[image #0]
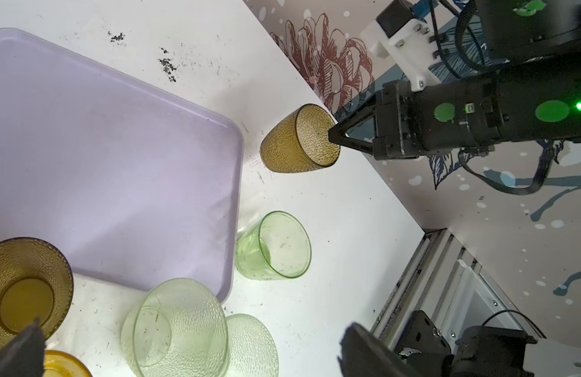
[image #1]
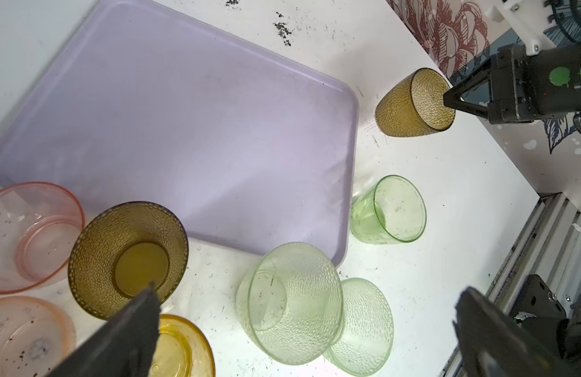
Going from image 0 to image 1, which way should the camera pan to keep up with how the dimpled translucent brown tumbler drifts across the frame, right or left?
right
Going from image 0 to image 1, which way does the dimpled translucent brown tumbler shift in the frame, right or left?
right
